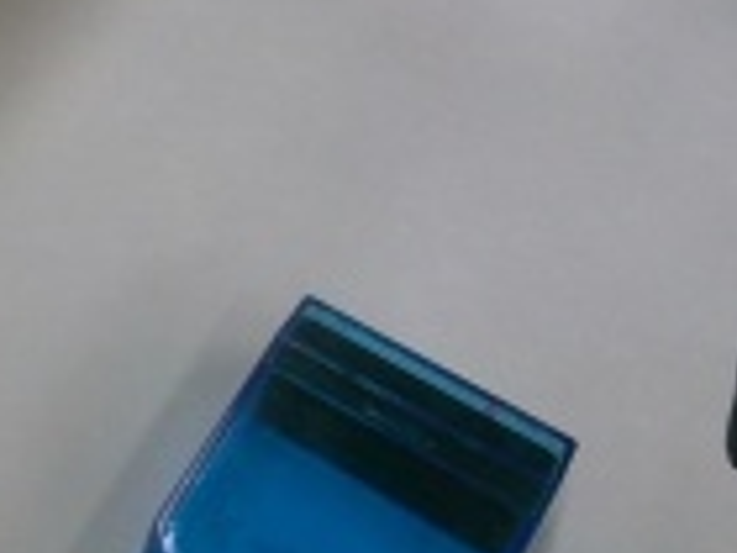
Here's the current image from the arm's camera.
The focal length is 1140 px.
Prompt: Estimate the distance between the camera and the blue box seen at (360, 518). Reply in plain English.
Response: It's about 187 millimetres away.

Prompt: Estimate the distance between the camera and the surface at (318, 39). Reply in plain English.
Response: 278 millimetres or so.

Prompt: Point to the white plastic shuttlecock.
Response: There isn't a white plastic shuttlecock in this view.

Prompt: Estimate how far from the lens the surface at (28, 123) is. Reply in plain English.
Response: I'd say 239 millimetres.

